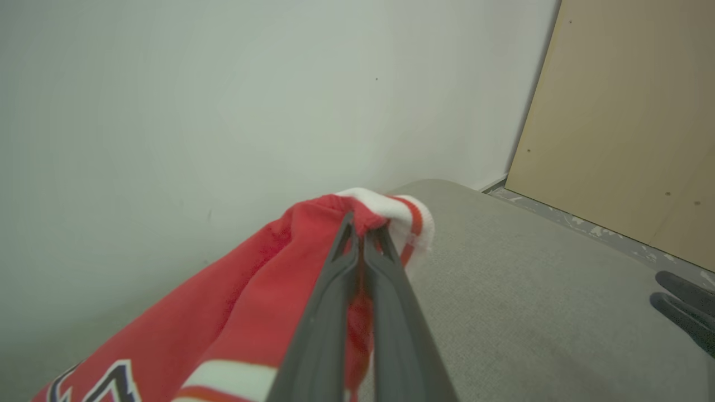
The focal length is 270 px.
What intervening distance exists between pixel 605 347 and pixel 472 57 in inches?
32.48

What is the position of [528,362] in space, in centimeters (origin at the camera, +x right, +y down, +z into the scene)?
(17.3, 15.3, 27.1)

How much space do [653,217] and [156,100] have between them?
1388 mm

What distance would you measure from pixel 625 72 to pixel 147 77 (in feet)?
4.117

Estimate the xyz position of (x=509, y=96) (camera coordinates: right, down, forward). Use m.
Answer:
(0.613, -0.476, 1.095)

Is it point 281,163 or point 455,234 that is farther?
point 281,163

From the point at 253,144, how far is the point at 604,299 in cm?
59.8

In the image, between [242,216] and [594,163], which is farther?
[594,163]

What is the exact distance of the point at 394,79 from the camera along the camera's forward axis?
0.666 metres

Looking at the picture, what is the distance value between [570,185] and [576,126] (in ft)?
0.758

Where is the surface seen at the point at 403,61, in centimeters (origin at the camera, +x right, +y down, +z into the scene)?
(10.8, -37.4, 66.2)

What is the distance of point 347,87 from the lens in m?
0.585

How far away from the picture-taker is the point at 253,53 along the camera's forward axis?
436 millimetres

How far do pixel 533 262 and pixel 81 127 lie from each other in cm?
65.4

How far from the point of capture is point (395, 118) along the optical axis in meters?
0.720

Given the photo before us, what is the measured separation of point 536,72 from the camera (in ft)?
3.814

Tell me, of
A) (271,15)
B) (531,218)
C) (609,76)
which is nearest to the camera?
(271,15)

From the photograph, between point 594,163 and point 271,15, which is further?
point 594,163

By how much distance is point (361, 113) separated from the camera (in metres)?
0.639

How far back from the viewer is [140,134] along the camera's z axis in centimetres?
37.6

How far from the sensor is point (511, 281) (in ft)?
1.205

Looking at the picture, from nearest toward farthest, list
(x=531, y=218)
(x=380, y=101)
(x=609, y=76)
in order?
(x=531, y=218), (x=380, y=101), (x=609, y=76)

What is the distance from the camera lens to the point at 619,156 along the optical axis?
910 mm
